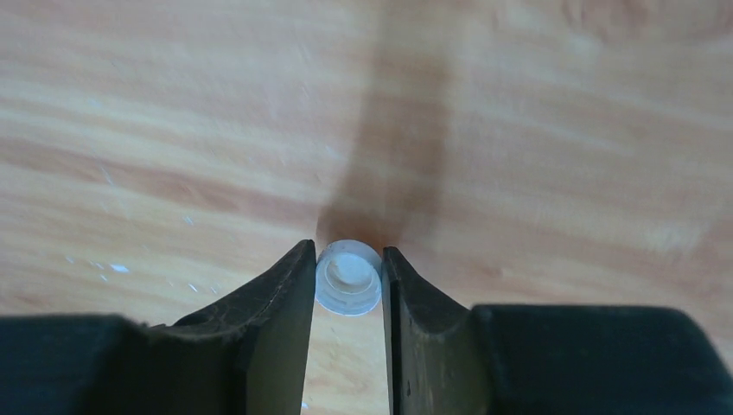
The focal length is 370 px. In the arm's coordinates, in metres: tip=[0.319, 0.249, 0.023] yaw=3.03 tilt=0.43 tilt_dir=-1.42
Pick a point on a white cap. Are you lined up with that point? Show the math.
White cap: at (349, 263)
Going straight down, the gripper lands at: (347, 250)
Error right in the picture ≈ 0.001 m
Error up in the picture ≈ -0.005 m
Picture right, in the arm's axes = (cos(yaw), sin(yaw)) = (cos(3.03), sin(3.03)) = (-0.994, 0.111)
Picture up, in the arm's axes = (-sin(yaw), cos(yaw)) = (-0.111, -0.994)
Move = error right × picture right + error up × picture up = 0.001 × (-0.994, 0.111) + (-0.005) × (-0.111, -0.994) = (0.000, 0.005) m
New position = tip + move = (0.319, 0.249) + (0.000, 0.005) = (0.319, 0.254) m
Distance to move = √(0.000² + 0.005²) = 0.005 m
Lined up (within 0.02 m)? 0.005 < 0.02, so yes
